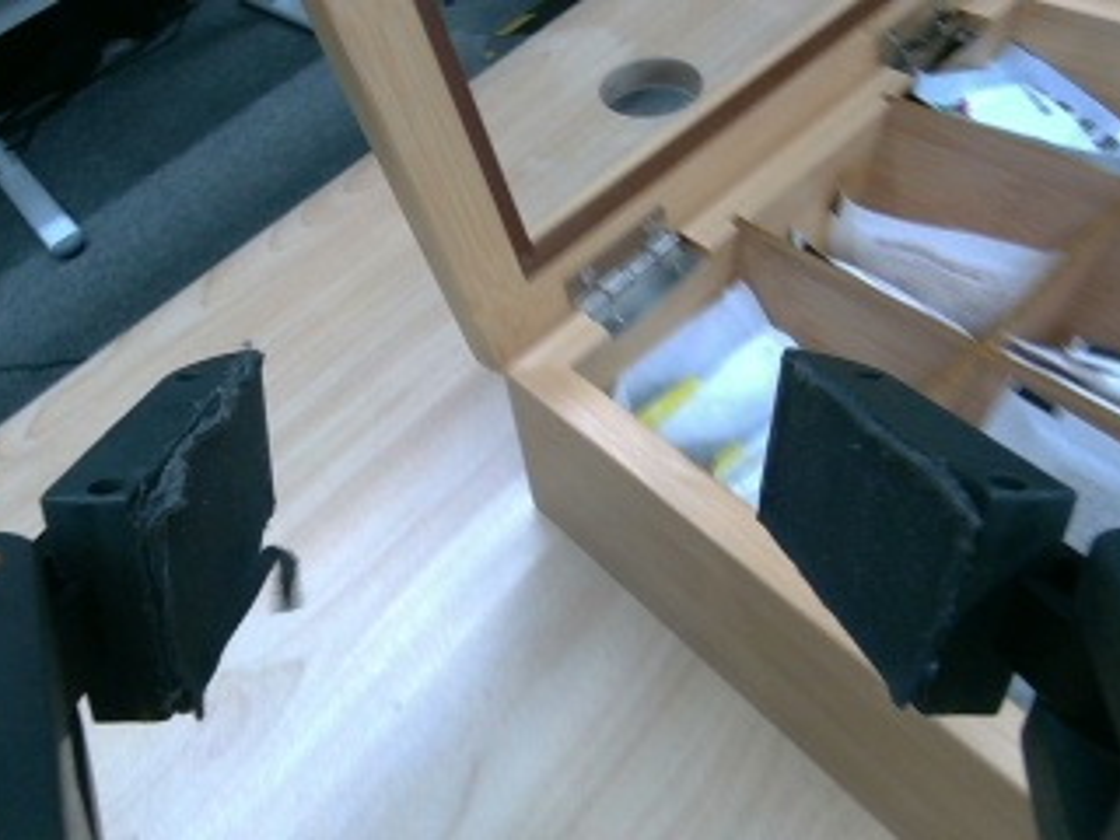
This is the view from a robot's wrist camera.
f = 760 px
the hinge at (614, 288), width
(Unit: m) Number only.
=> 0.018
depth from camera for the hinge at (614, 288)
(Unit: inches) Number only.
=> 8.1
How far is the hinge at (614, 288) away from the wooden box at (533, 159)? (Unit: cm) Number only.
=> 17.9
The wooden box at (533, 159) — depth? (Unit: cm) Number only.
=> 36.0
